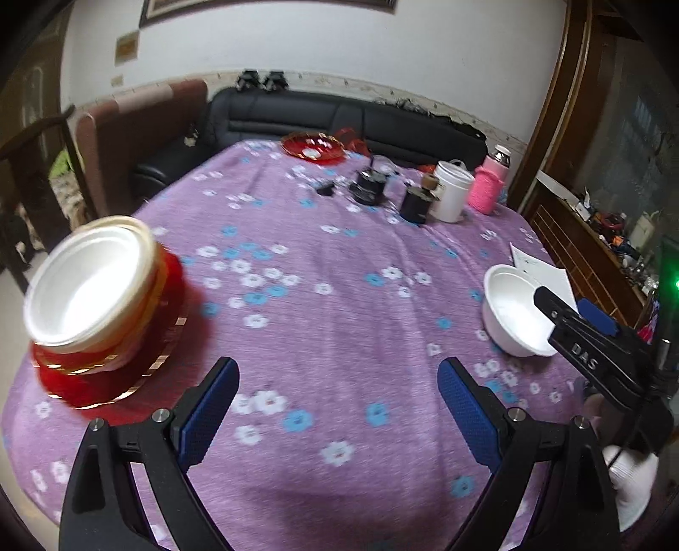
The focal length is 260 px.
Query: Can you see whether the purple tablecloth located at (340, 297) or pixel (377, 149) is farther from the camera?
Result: pixel (377, 149)
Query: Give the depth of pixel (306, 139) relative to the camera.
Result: 640 mm
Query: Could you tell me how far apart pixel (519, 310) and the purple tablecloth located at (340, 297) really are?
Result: 283 mm
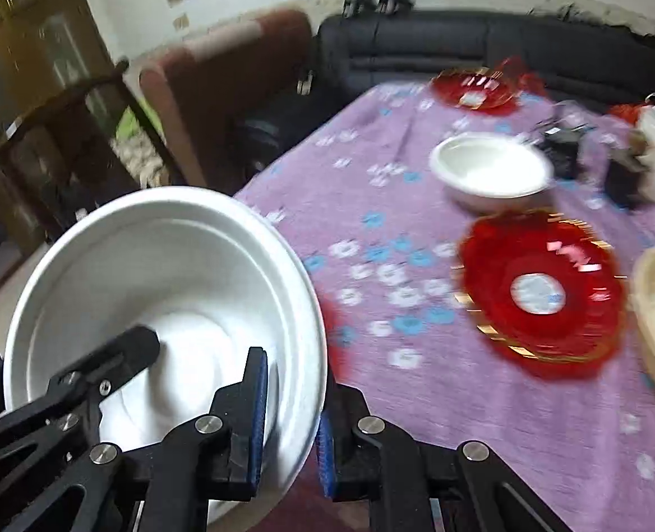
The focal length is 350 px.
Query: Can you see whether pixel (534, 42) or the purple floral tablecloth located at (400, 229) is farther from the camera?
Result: pixel (534, 42)
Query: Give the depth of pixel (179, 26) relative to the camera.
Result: 1897 mm
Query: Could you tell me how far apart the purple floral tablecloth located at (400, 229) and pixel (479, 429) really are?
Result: 208 mm
